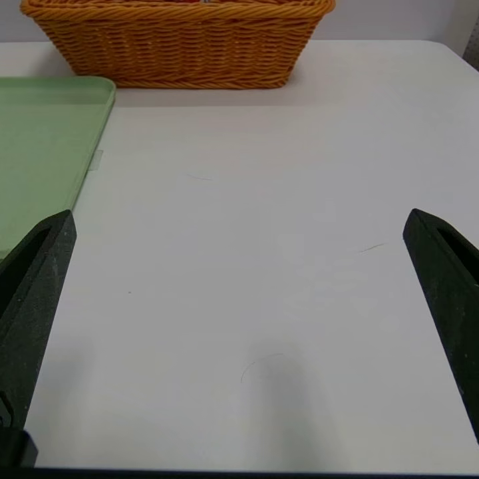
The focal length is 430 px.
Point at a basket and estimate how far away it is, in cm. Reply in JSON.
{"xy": [154, 44], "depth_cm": 41.3}
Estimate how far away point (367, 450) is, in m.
0.180
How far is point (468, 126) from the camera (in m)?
0.390
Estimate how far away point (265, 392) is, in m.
0.200
